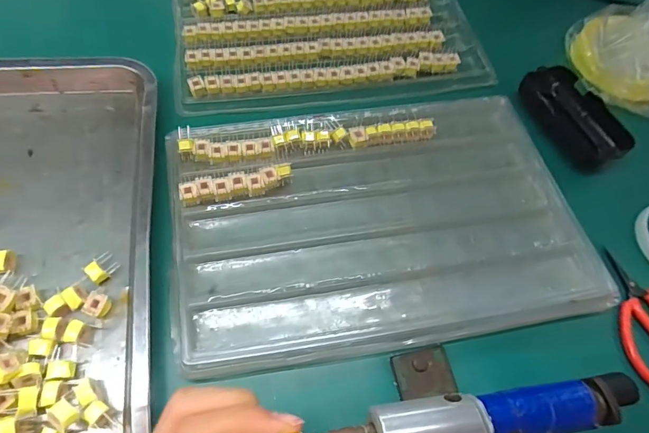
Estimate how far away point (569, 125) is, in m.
0.370
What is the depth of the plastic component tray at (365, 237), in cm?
32.6
